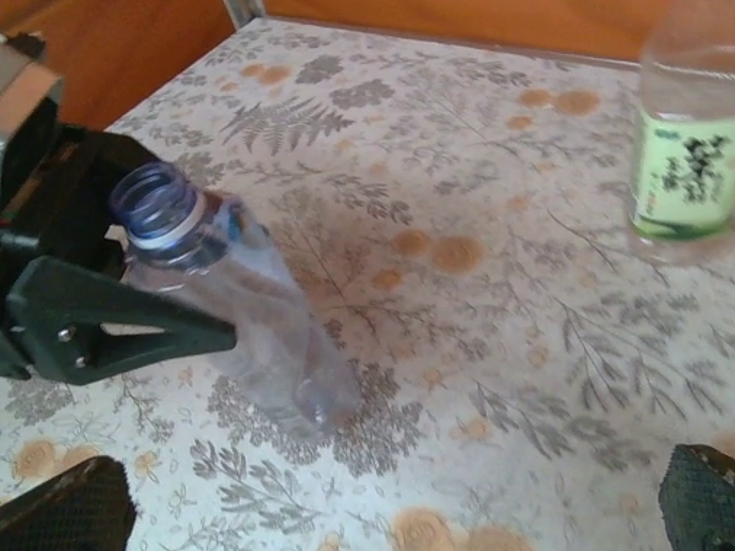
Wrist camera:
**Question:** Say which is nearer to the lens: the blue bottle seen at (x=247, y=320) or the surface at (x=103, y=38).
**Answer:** the blue bottle seen at (x=247, y=320)

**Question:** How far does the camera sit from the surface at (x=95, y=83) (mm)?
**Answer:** 741 mm

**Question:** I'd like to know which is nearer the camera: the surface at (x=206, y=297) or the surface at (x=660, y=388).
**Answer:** the surface at (x=206, y=297)

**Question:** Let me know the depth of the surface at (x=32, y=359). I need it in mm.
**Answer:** 230 mm

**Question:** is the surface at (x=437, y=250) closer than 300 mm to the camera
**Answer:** no

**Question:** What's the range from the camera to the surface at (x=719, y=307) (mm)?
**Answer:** 338 mm

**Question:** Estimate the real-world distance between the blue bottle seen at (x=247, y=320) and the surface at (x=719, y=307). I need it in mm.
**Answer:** 284 mm

